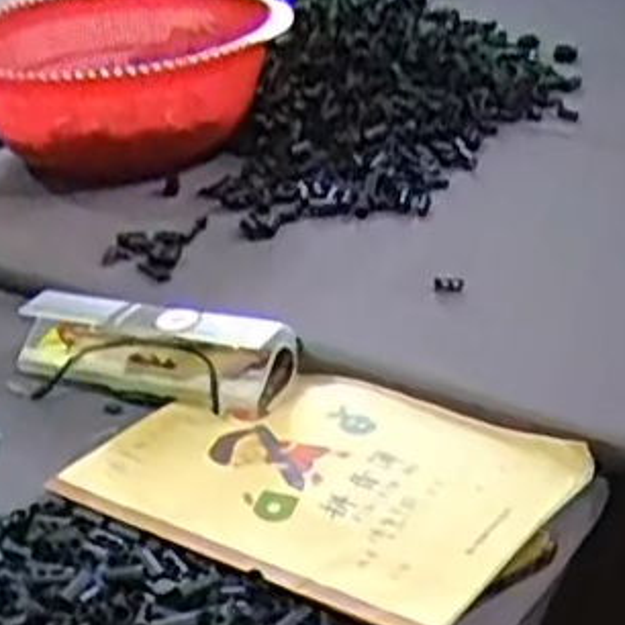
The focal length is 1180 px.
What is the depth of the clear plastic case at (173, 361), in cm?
61.0
